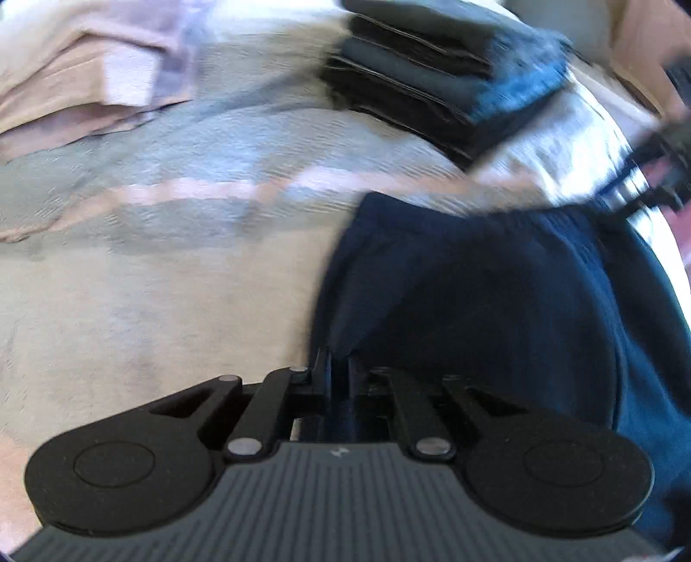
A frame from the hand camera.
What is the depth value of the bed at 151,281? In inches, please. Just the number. 8
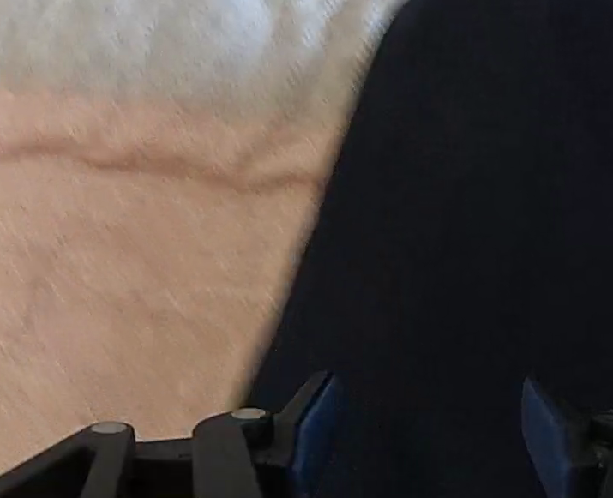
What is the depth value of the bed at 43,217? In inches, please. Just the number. 14
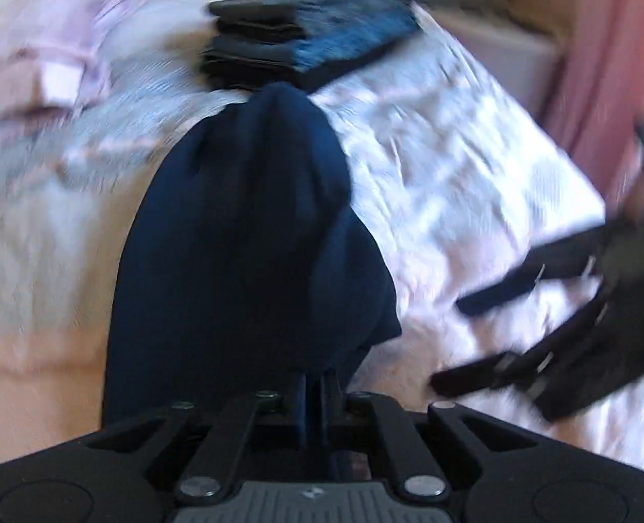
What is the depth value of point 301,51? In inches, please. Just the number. 19
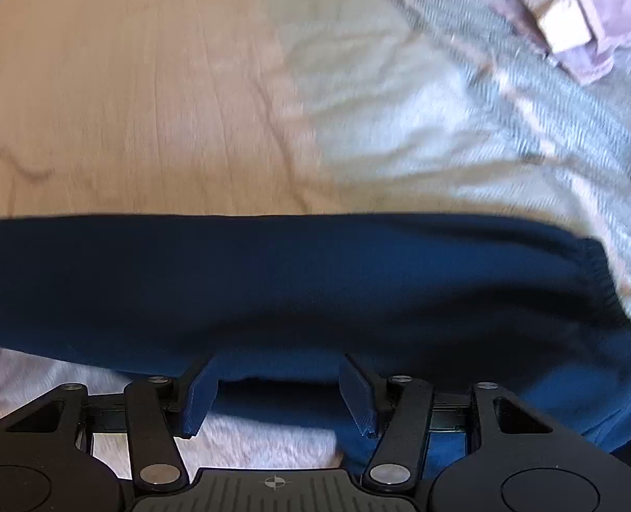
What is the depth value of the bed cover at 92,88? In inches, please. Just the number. 17
